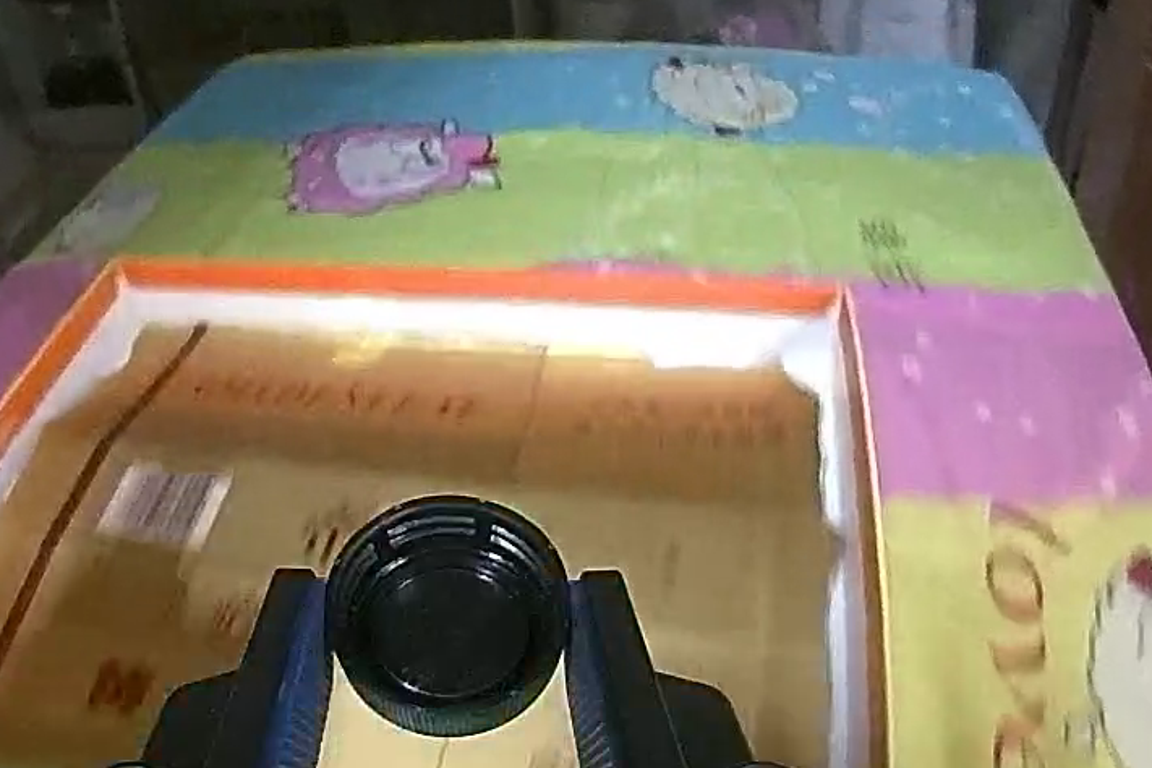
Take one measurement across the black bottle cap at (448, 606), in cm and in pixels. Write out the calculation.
Physical size ≈ 3.1 cm
Edges: (448, 494), (448, 738)
Apparent size = 738 - 494 = 244 px
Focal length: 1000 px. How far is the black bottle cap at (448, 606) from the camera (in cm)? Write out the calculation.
Distance from the camera = focal length · physical size / apparent size = 1000 · 3.1 / 244 = 12.7 cm
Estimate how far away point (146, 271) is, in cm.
41.6
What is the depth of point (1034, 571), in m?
0.275
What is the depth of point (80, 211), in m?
0.534
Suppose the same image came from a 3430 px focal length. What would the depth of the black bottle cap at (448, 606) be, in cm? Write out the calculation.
Distance from the camera = focal length · physical size / apparent size = 3430 · 3.1 / 244 = 43.6 cm
